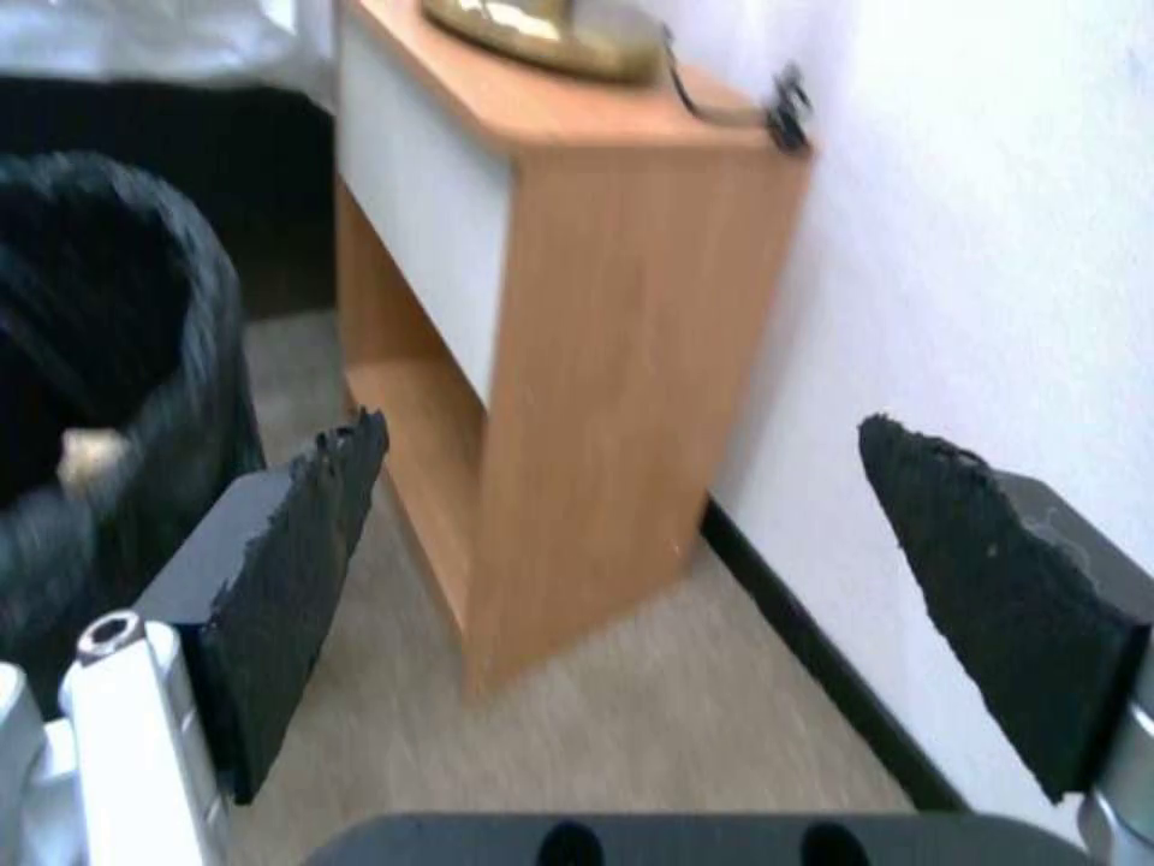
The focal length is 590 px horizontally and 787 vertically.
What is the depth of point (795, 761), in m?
0.661
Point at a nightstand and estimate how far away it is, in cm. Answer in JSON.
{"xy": [626, 362], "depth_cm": 53.0}
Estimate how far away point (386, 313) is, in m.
0.808
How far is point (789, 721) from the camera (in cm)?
69.3
